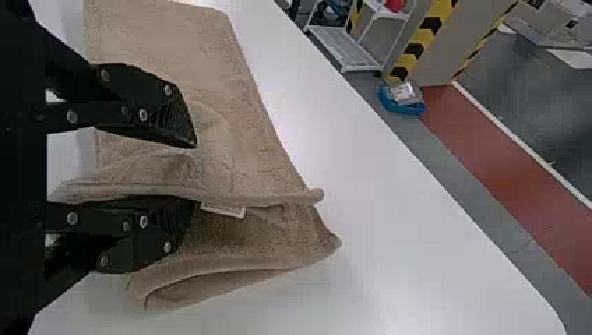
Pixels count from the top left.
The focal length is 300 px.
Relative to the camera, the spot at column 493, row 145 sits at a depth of 7 ft.
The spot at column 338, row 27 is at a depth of 9 ft.
